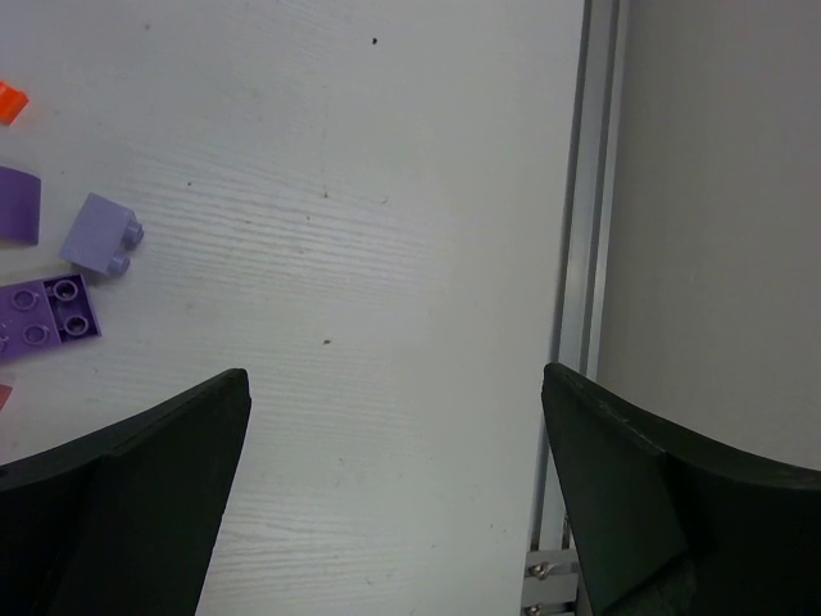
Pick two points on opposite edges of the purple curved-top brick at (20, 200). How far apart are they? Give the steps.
Physical size ≈ 3.1 cm
Edge pixels: (20, 172), (20, 241)
Apparent size = 241 - 172 = 69 px
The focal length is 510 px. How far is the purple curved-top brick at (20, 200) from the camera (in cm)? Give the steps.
Distance = focal length × physical size / apparent size = 510 × 3.1 / 69 = 22.9 cm
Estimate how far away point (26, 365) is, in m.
0.24
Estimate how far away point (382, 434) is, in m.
0.31
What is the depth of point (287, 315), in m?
0.29
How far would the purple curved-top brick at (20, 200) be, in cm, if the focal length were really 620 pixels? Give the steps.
Distance = focal length × physical size / apparent size = 620 × 3.1 / 69 = 27.9 cm
